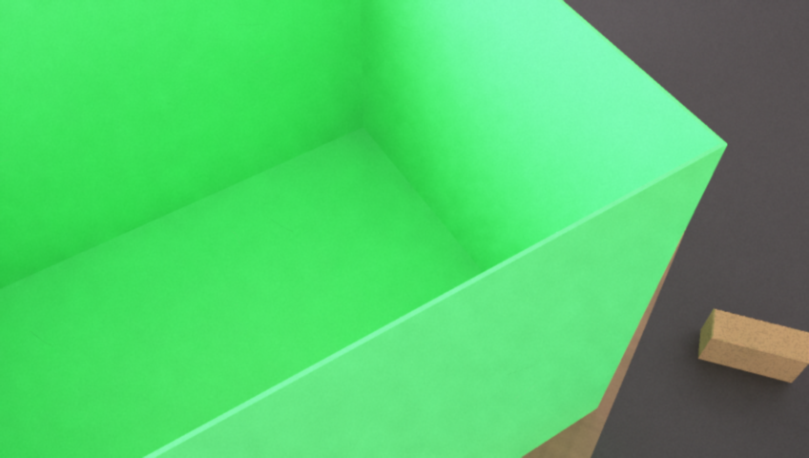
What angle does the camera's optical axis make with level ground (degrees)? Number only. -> 54
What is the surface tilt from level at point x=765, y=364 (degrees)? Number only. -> 90
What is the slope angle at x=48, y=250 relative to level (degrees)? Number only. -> 90
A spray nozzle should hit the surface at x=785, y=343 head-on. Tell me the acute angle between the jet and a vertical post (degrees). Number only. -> 0
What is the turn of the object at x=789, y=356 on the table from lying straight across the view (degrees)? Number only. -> 16
